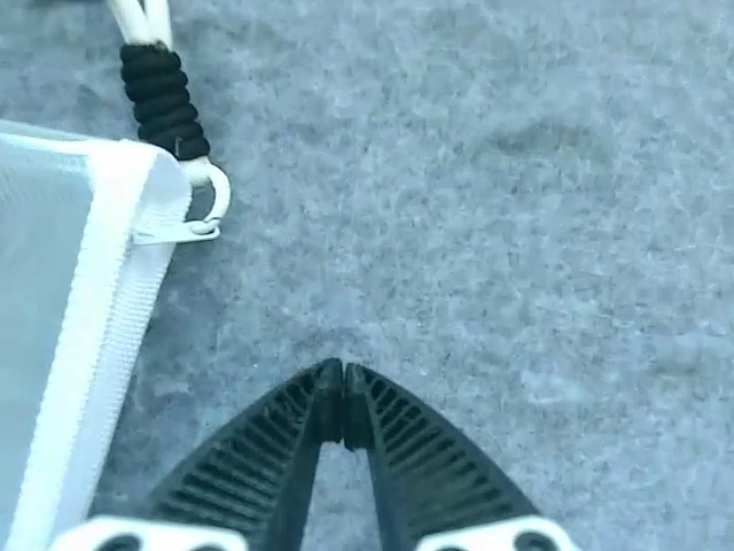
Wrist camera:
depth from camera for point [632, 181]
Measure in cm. It's about 15.6 cm away.
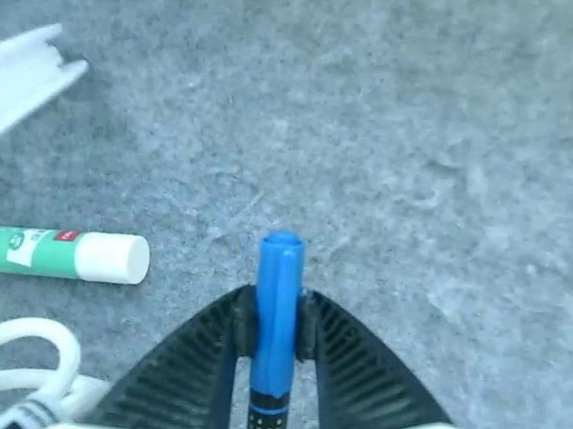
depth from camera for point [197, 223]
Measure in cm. It's about 18.9 cm away.
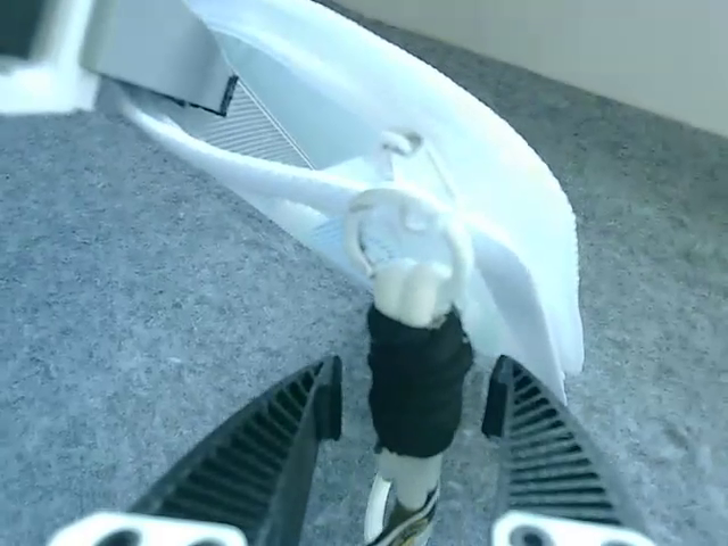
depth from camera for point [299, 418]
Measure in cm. It's about 11.1 cm away.
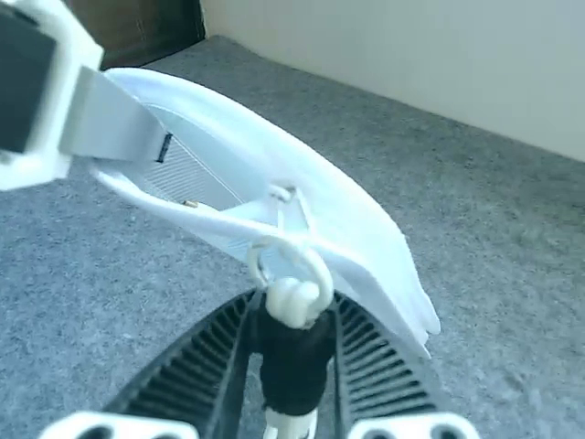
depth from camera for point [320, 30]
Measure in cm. It's about 55.1 cm away.
